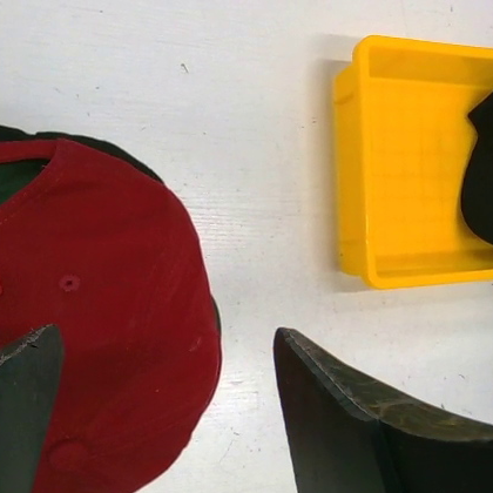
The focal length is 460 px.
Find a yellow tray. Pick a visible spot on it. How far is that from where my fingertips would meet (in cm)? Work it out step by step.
Where the fingertips would meet: pixel (165, 338), depth: about 14.9 cm
Yellow tray: pixel (404, 99), depth: about 52.9 cm
Ahead = object depth - fingertip depth = 52.9 - 14.9 = 38.0 cm
Right of the fingertips: about 26.2 cm
Down from the fingertips: about -23.3 cm
Total distance = sqrt(ahead^2 + right^2 + down^2) = sqrt(38.0^2 + 26.2^2 + (-23.3)^2) = 51.7 cm
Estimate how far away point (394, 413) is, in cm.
7.8
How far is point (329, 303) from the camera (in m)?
0.512
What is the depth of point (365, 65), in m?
0.444
